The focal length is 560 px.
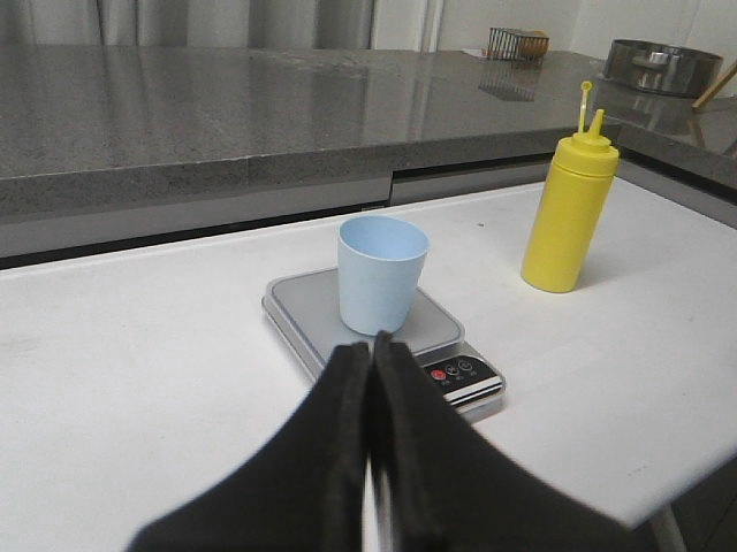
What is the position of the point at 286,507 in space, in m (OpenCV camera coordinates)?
(-0.009, 0.029, 0.064)

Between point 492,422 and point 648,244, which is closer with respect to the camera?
point 492,422

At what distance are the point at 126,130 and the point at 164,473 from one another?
1.411ft

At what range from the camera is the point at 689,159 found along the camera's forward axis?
0.926 m

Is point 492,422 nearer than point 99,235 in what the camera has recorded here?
Yes

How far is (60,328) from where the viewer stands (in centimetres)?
49.2

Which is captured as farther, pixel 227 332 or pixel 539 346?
pixel 539 346

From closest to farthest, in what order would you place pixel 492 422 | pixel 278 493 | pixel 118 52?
pixel 278 493, pixel 492 422, pixel 118 52

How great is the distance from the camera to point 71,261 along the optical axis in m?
0.582

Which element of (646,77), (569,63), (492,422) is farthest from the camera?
(569,63)

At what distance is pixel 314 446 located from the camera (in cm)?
7.9

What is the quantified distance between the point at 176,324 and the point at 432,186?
0.450 meters

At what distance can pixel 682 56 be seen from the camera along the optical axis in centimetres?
123.5

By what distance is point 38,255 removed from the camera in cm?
57.5

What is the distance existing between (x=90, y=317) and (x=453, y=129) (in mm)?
546

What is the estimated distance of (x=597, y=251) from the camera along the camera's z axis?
745 mm

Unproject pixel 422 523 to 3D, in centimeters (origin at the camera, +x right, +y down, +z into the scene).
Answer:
(0.6, 2.9, 6.1)

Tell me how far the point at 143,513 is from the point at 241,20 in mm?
1075

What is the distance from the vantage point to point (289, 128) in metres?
0.740

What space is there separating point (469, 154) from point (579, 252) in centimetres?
26.7

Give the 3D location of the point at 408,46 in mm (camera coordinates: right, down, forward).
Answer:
(98, -519, 1440)

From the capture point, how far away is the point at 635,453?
17.26 inches

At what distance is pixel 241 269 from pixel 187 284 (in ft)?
0.195
